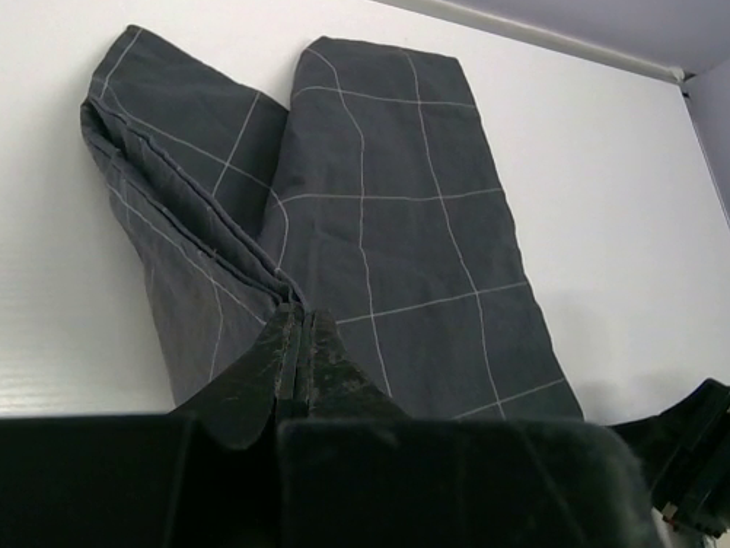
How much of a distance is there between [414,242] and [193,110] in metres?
0.17

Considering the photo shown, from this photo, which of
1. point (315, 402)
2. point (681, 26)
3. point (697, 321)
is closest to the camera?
point (315, 402)

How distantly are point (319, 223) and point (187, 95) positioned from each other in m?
0.13

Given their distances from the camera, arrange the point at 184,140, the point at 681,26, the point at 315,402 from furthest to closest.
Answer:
the point at 681,26 → the point at 184,140 → the point at 315,402

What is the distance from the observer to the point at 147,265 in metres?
0.33

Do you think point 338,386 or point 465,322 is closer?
point 338,386

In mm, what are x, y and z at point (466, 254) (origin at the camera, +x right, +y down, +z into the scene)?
(73, -14, 416)

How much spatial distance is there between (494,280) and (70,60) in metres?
0.33

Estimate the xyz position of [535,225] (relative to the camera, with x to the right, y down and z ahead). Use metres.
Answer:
(0.157, -0.045, 0.537)

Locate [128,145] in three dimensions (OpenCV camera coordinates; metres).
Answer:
(-0.137, -0.075, 0.319)

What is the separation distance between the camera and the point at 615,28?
69.3cm

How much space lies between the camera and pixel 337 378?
0.10m

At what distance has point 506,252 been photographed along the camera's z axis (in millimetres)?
444

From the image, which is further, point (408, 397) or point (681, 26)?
point (681, 26)

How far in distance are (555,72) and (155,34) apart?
1.440ft

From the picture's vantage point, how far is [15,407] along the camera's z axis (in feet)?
0.96

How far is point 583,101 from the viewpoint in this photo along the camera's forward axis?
0.65 meters

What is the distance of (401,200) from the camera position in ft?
1.33

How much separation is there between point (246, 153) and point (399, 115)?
15.4 centimetres

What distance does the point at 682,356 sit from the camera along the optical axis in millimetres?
587

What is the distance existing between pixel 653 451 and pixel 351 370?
15.03 inches

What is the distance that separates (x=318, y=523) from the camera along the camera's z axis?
30mm

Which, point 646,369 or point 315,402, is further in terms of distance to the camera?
point 646,369
